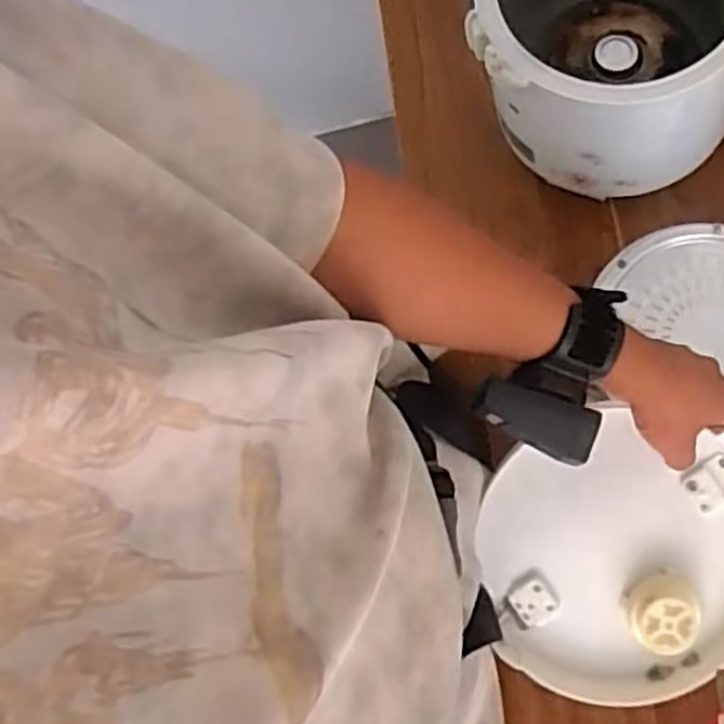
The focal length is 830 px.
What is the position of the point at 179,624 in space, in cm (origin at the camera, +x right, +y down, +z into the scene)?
(-5.1, 7.8, 27.8)

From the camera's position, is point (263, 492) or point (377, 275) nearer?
point (263, 492)

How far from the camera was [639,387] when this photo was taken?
0.460 meters

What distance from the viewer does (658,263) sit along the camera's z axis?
0.647 metres

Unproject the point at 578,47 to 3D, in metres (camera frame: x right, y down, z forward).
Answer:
(0.181, -0.263, 0.645)

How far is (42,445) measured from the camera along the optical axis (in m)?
0.239

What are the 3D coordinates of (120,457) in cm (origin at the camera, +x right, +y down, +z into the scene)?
(-6.5, 2.5, 26.1)

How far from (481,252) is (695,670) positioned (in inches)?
14.12

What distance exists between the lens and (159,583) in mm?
278

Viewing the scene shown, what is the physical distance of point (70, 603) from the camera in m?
0.254

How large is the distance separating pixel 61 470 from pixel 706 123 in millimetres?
491

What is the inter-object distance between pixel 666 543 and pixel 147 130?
1.429 ft

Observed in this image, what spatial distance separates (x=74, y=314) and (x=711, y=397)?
0.383 metres

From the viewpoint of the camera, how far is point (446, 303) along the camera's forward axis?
416 millimetres

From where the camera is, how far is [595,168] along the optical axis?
61.1 centimetres

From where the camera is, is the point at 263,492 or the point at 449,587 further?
the point at 449,587

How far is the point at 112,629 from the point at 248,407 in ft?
0.252

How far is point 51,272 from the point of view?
0.268 meters

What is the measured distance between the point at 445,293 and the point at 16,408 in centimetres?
22.8

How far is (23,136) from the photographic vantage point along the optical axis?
0.895ft
